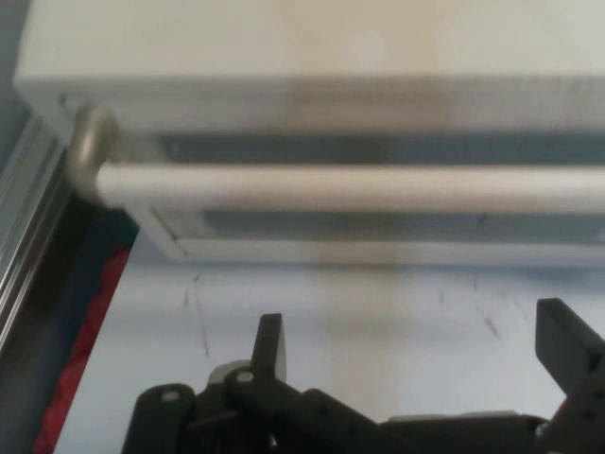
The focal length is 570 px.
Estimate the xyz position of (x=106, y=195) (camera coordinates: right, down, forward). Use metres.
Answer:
(-0.099, -0.016, 0.289)

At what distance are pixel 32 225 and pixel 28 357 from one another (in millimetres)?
153

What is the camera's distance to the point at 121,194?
11.34 inches

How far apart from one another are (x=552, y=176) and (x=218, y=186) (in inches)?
6.37

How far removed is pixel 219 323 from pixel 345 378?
5.08 inches

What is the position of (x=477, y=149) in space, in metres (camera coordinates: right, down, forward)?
(0.102, -0.045, 0.336)

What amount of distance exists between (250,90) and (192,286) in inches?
12.19

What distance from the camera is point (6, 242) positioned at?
574 millimetres

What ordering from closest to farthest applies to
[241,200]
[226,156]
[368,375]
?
[241,200] < [226,156] < [368,375]

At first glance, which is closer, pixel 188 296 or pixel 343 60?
pixel 343 60

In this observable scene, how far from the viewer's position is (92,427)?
1.704ft

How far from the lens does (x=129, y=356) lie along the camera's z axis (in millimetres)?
539

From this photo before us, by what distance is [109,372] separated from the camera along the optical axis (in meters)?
0.534

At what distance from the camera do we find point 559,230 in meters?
0.468

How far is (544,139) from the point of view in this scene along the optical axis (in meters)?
0.322

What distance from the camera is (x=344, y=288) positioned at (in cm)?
55.9

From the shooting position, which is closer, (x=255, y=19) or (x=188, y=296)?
(x=255, y=19)

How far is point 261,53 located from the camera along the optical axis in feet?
0.958

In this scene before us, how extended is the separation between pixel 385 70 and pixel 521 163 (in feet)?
0.391

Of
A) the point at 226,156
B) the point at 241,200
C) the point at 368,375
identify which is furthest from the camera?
the point at 368,375

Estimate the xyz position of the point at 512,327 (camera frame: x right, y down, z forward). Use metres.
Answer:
(0.197, 0.095, 0.540)

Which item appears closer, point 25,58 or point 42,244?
point 25,58

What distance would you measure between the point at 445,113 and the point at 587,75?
6.8 centimetres
